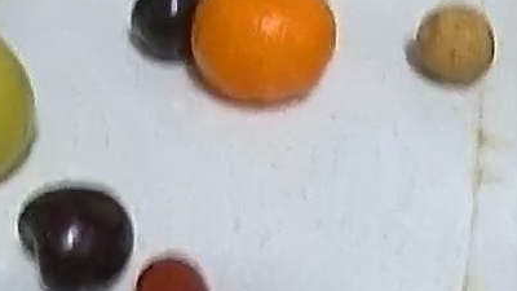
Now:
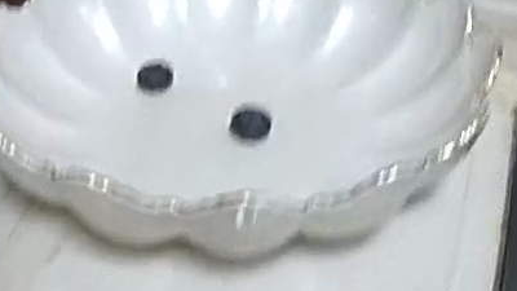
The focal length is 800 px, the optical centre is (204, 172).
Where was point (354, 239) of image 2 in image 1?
out of view
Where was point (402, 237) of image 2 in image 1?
out of view
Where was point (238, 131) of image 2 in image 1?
out of view
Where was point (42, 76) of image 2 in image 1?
out of view
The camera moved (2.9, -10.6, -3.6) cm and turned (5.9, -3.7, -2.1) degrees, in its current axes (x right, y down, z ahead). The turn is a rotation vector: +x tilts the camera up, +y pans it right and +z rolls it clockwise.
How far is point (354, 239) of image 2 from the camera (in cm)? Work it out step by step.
In image 1: out of view, so can't triangulate
Depth ≈ 38.4 cm
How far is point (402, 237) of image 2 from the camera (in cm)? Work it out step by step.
In image 1: out of view, so can't triangulate
Depth ≈ 38.3 cm
